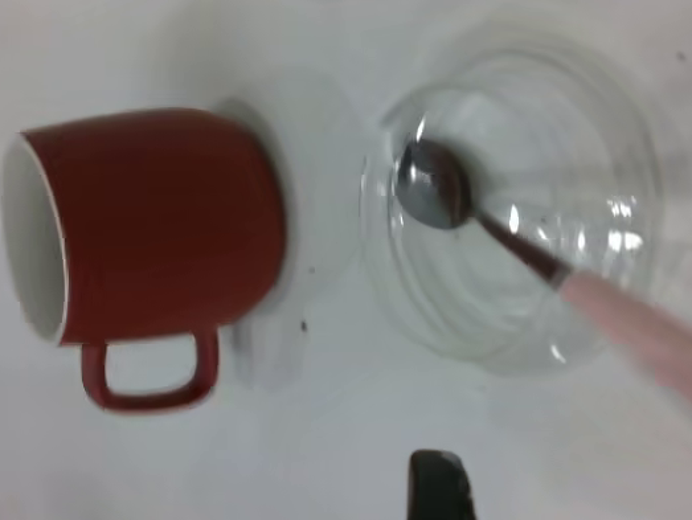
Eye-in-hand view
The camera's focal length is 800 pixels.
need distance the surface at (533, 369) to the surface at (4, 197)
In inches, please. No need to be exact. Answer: 8 inches
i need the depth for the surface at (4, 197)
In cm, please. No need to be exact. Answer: 31 centimetres
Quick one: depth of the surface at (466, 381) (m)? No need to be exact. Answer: 0.25 metres
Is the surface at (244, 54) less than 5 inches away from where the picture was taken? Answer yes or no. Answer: no
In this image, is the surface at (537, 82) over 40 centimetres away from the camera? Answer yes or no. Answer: no
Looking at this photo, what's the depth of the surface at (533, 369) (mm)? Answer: 232 millimetres
